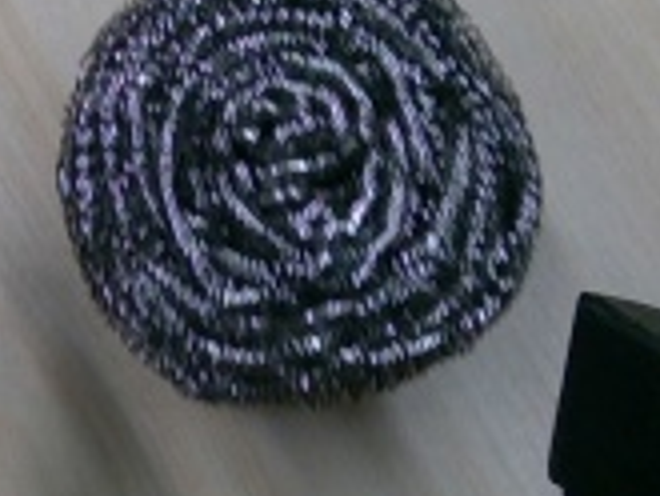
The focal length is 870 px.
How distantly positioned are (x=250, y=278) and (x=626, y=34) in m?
0.09

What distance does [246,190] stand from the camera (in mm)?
97

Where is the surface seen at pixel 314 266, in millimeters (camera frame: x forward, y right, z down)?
(98, -2, 2)

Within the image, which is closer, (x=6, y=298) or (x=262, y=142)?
(x=262, y=142)

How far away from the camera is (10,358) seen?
0.13 m

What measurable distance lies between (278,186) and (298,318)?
0.01 m

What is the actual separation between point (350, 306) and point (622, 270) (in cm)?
6.5

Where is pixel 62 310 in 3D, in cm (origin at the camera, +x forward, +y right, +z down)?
(12.9, -4.1, 1.0)

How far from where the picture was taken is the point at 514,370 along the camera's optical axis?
0.14 meters

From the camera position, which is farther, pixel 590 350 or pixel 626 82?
pixel 626 82

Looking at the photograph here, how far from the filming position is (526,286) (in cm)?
14.4

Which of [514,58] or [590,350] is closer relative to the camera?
[590,350]

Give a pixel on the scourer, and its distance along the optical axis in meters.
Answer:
(306, 218), 0.098 meters

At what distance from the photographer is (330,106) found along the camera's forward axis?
0.331 ft

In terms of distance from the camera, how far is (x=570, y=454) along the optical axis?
0.10 m

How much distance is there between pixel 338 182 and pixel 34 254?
5.6 centimetres

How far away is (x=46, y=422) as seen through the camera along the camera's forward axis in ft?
0.41

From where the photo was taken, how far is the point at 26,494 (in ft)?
0.41
